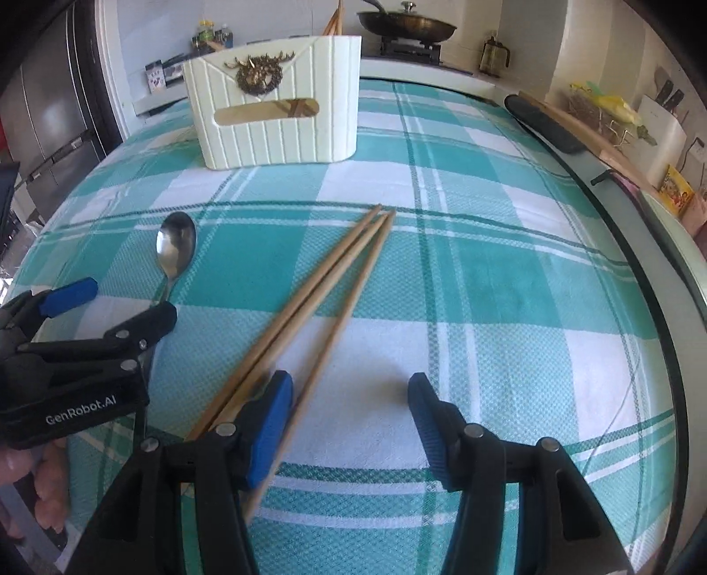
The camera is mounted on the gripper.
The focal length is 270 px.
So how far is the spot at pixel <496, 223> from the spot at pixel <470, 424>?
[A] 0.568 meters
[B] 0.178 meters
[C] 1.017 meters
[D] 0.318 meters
[B] 0.178 meters

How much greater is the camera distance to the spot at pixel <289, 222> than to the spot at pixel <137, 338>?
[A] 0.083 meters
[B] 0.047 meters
[A] 0.083 meters

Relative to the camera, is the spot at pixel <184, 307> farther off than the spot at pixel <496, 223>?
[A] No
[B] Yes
[A] No

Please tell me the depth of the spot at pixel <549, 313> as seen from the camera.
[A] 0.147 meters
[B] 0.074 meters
[A] 0.147 meters

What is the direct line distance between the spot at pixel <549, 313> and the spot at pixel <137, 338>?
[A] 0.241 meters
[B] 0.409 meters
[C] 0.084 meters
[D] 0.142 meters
[A] 0.241 meters

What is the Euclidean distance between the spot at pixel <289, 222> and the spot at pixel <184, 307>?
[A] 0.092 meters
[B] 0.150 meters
[A] 0.092 meters

